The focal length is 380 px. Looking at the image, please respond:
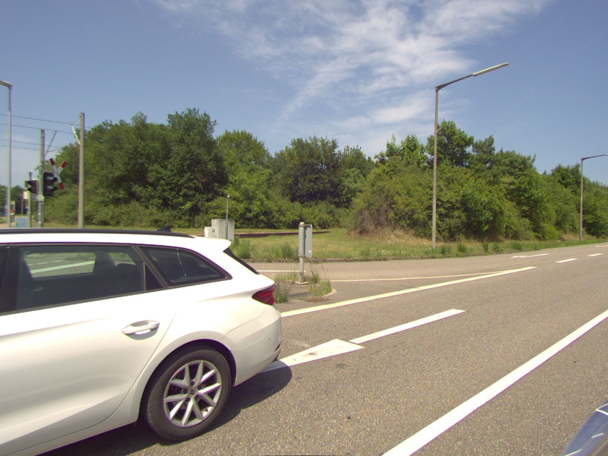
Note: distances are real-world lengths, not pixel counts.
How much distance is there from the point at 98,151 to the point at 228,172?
47.7ft

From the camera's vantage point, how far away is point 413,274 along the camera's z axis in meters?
11.9

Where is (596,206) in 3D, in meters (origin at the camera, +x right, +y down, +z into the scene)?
(39.87, -2.89, 51.31)

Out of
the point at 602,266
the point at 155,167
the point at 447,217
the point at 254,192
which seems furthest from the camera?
the point at 254,192

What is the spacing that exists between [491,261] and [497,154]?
62.2ft

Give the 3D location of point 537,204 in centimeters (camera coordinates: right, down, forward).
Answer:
(2167, -212, 3493)

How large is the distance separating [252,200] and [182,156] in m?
8.95

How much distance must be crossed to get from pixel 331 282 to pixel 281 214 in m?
36.2

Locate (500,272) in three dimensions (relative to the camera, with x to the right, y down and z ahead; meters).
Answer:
(6.53, 1.43, 12.52)

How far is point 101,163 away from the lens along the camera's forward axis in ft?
137

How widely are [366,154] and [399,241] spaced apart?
44.5 meters

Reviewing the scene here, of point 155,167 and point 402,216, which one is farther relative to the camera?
point 155,167

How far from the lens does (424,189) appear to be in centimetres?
2678

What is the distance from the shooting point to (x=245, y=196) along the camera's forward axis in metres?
43.5

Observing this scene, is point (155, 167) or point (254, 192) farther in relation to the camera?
point (254, 192)

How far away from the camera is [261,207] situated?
144ft

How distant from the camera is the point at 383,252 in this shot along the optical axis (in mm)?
17126

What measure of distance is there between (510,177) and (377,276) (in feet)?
99.4

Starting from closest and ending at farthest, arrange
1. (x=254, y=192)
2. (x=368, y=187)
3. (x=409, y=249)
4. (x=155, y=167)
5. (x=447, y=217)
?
(x=409, y=249) < (x=447, y=217) < (x=368, y=187) < (x=155, y=167) < (x=254, y=192)

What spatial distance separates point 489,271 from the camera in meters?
12.9

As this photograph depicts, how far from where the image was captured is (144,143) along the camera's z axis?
140ft

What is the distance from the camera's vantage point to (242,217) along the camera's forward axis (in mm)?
42991

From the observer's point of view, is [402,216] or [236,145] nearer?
[402,216]
